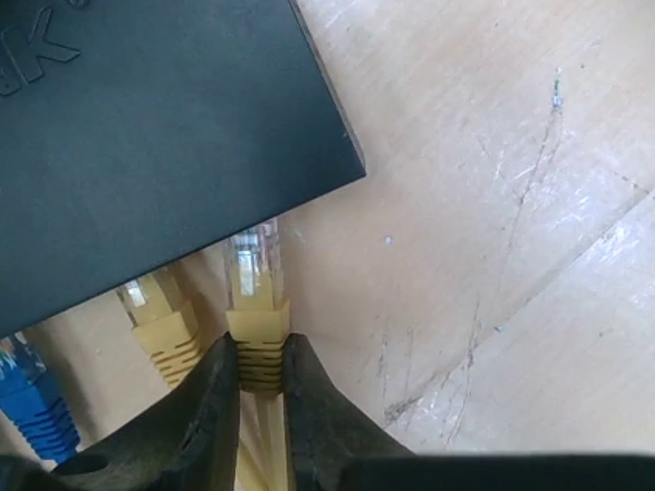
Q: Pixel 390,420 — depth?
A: Pixel 390,420 lies at roughly 16.1 centimeters from the camera.
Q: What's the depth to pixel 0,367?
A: The depth of pixel 0,367 is 14.3 centimeters.
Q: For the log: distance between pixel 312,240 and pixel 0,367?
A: The estimated distance from pixel 0,367 to pixel 312,240 is 8.2 centimeters.
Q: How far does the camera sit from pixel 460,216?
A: Pixel 460,216 appears at a camera distance of 14.5 centimeters.
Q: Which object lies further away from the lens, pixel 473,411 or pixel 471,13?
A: Ranking pixel 473,411 and pixel 471,13 by depth, the farther comes out as pixel 473,411.
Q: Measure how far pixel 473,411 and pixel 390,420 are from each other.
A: A straight line from pixel 473,411 to pixel 390,420 would be 2.1 centimeters long.
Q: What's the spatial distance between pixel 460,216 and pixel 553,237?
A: A string stretched from pixel 460,216 to pixel 553,237 would measure 2.2 centimeters.
